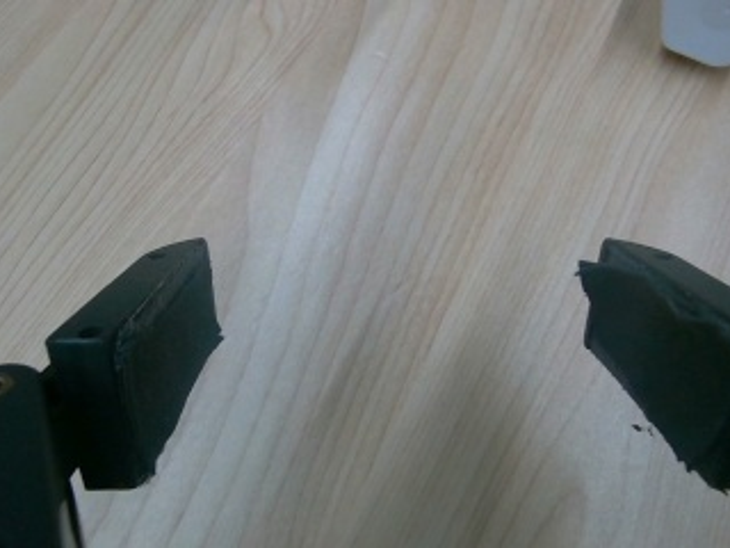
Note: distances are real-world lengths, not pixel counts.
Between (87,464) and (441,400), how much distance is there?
8.7cm

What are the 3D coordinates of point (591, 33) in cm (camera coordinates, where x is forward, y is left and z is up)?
(17.0, -7.9, 8.3)

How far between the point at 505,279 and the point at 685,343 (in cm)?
6.8

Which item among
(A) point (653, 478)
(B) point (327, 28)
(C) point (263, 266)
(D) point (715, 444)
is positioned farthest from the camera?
(B) point (327, 28)

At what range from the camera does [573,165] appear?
153 mm

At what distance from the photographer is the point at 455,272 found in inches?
5.69

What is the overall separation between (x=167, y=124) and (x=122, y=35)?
0.049 m

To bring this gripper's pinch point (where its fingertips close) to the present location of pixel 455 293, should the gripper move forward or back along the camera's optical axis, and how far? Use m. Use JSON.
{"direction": "forward", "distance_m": 0.031}

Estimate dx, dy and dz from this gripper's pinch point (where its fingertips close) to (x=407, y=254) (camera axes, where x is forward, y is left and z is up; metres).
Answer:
(0.036, -0.003, 0.008)

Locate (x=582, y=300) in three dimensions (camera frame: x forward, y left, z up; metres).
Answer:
(0.140, -0.062, -0.007)

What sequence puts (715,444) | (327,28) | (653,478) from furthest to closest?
(327,28) > (653,478) > (715,444)

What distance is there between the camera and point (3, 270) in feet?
0.523

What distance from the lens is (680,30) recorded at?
156 millimetres

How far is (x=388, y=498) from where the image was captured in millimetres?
126

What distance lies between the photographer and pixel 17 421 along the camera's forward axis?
61 millimetres

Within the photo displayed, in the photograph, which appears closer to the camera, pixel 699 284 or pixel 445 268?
pixel 699 284

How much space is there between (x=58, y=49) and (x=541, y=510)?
228mm

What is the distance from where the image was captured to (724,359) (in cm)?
6.8

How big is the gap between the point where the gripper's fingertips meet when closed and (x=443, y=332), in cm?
3.3

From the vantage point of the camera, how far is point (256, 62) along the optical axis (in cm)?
17.9

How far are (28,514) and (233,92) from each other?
15.5cm

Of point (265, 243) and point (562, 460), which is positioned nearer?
point (562, 460)

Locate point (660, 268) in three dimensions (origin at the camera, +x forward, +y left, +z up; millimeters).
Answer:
(84, -50, 1)

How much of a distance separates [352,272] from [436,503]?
66 mm

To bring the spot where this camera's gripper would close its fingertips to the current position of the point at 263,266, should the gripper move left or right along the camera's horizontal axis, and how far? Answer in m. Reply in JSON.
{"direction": "left", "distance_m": 0.041}

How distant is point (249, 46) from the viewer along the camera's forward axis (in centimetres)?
18.1

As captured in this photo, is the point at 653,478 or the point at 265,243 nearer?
the point at 653,478
